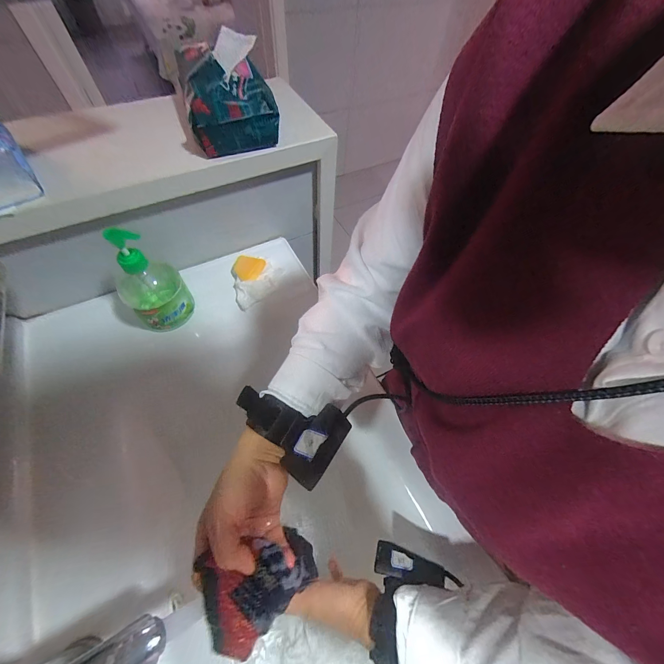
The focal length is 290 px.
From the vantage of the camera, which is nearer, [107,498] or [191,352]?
[107,498]

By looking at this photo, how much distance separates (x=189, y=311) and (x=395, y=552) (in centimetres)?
42.5

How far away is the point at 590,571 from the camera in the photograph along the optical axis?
0.496 feet

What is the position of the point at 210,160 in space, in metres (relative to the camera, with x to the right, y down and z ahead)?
(-0.168, -0.237, 0.406)

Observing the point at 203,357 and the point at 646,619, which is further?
the point at 203,357

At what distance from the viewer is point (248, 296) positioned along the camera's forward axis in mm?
503

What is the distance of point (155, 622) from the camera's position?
219mm

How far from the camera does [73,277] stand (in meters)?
0.454

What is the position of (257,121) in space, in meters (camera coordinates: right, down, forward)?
(-0.100, -0.282, 0.394)

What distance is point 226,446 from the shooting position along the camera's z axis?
1.538 feet

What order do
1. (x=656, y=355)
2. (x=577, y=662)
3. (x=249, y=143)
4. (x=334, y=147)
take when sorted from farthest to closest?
(x=334, y=147), (x=249, y=143), (x=577, y=662), (x=656, y=355)

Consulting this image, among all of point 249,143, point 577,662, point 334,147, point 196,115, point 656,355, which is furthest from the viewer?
point 334,147

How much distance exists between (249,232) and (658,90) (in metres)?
0.548

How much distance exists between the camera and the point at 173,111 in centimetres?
45.7

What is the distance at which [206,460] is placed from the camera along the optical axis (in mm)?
450

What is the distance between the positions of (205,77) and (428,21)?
306mm

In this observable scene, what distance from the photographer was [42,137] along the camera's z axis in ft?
1.346

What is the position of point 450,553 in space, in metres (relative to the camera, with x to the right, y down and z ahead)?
(0.134, 0.251, 0.333)

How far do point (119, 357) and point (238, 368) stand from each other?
0.592 feet

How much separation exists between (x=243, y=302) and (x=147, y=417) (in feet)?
0.749

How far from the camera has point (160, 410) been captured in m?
0.454

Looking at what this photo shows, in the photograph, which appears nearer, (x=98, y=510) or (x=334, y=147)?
(x=98, y=510)

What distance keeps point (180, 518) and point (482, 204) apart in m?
0.488
